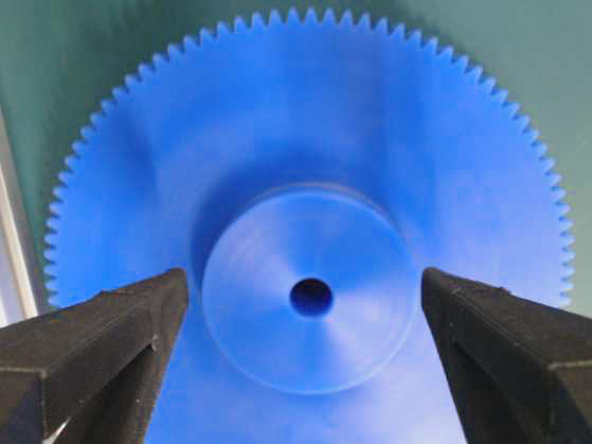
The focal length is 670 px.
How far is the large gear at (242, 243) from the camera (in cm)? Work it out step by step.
True size ≈ 15.9 cm
Endpoints: (50, 247), (571, 238)
Size in pixels = sqrt((571 - 50)^2 + (247 - 238)^2) = 521 px
Depth = focal length * true size / size in pixels = 670 * 15.9 / 521 = 20.4 cm
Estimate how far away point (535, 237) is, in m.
0.20
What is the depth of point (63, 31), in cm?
19.8
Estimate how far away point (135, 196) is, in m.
0.20
